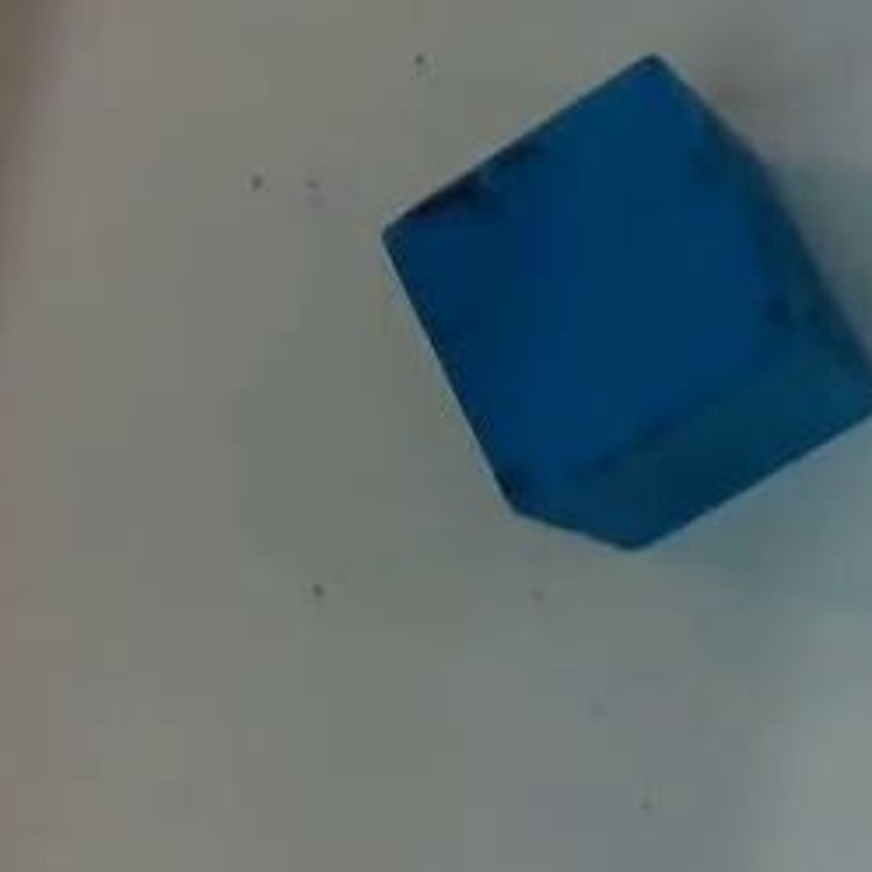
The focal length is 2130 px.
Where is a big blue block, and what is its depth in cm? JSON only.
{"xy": [642, 337], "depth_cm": 29.9}
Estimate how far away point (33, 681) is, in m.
0.39
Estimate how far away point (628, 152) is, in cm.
30.2
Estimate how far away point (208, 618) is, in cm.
37.5
